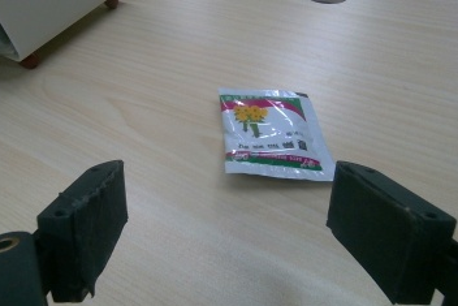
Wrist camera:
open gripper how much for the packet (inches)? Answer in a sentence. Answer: I'd say 2.6 inches.
